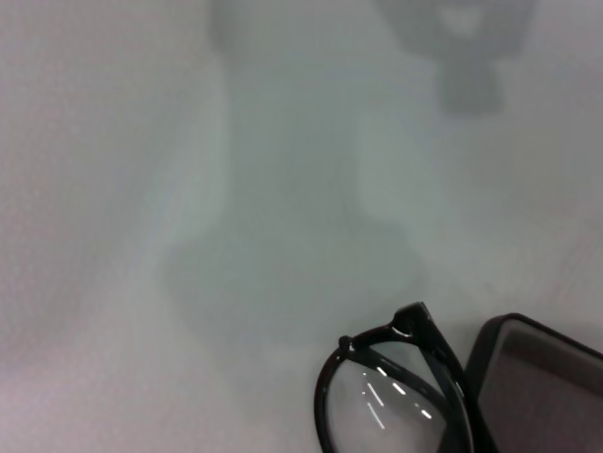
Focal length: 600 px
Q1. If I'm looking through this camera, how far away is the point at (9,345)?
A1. 0.205 m

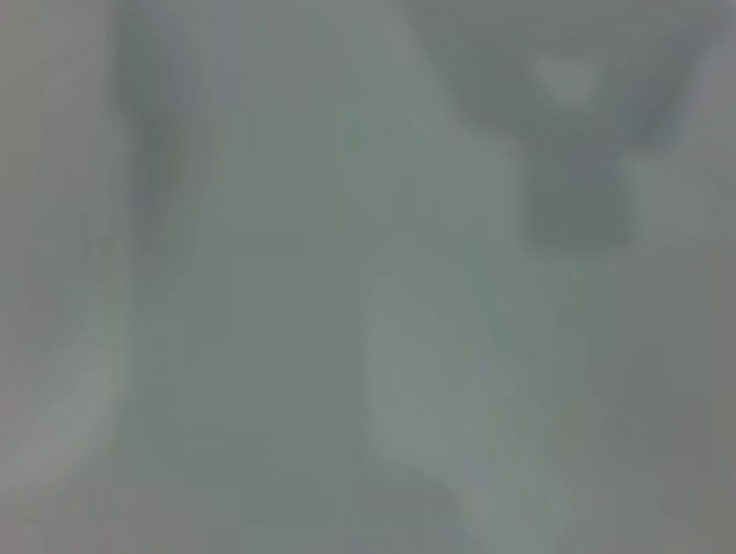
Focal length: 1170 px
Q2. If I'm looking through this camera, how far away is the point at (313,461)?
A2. 0.250 m

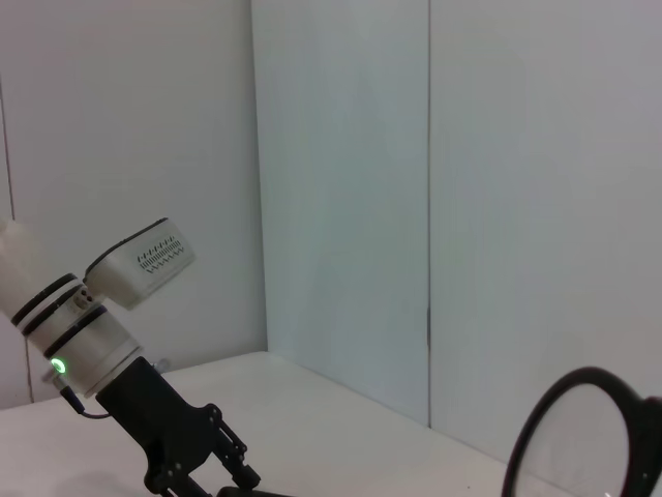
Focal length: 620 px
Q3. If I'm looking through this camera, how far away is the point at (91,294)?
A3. 0.511 m

